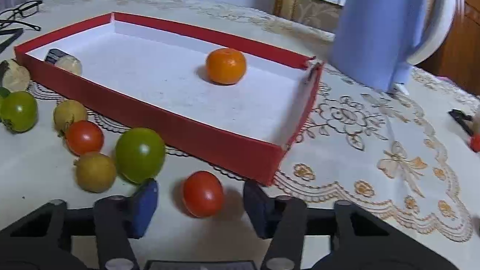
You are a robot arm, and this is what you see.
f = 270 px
> I'd like the distance from the camera to the tablecloth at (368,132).
A) 9.8 inches
B) 31.7 inches
C) 17.6 inches
D) 57.1 inches
A) 9.8 inches
> The red tomato — depth?
A) 2.6 inches
B) 3.9 inches
C) 5.9 inches
C) 5.9 inches
> How wide must the gripper open to fit around the red tomato, in inches?
1.0 inches
